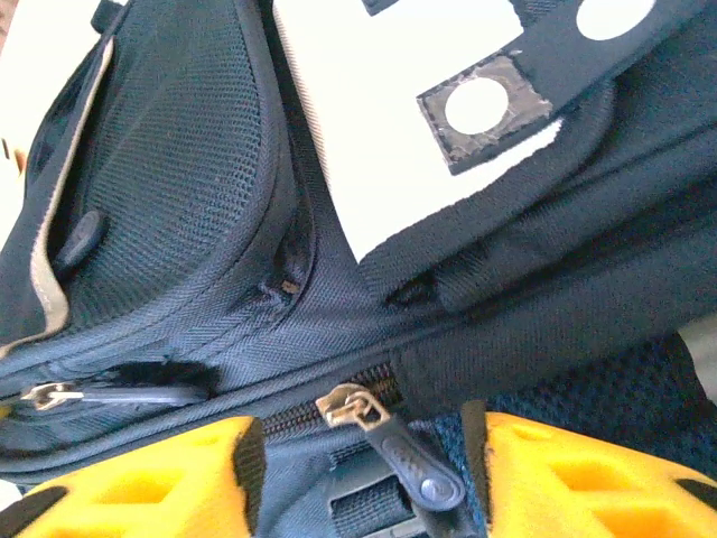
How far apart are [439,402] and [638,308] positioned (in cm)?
4.6

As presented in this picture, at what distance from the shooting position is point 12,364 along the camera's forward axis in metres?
0.11

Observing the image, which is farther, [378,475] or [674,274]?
[378,475]

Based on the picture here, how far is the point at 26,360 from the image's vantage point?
111mm

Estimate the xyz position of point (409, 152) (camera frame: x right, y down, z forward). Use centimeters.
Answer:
(1.2, -2.9, 10.9)

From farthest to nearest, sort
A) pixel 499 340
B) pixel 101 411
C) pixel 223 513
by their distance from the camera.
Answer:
pixel 101 411 → pixel 499 340 → pixel 223 513

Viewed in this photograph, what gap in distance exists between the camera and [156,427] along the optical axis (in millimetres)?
121

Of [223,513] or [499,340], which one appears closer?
[223,513]

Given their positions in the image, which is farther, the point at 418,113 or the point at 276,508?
the point at 276,508

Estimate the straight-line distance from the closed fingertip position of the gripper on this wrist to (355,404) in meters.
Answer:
0.01

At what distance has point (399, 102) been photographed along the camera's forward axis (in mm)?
114

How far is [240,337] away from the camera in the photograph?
0.11 m

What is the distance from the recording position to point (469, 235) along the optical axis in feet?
0.32

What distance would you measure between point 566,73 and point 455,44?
1.18 inches

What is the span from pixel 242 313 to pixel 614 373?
88mm

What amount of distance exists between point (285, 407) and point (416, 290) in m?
0.04

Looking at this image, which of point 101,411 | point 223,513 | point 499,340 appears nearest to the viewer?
point 223,513

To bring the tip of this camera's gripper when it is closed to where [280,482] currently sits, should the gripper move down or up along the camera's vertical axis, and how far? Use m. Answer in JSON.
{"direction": "down", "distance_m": 0.028}

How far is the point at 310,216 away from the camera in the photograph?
11.9 cm

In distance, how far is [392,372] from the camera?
10.5 cm

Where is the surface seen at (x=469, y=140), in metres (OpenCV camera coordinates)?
(0.026, -0.030, 0.103)

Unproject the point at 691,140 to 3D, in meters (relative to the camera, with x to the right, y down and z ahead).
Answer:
(0.064, -0.025, 0.084)

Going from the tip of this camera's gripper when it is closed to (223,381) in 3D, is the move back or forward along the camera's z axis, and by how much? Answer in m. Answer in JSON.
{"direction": "forward", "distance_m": 0.025}

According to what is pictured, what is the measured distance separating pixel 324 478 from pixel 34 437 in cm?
9.2

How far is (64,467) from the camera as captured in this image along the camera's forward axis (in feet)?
0.44

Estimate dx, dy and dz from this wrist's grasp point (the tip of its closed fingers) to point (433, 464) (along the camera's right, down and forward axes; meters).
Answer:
(0.015, 0.009, 0.007)

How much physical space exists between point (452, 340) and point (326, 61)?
0.09m
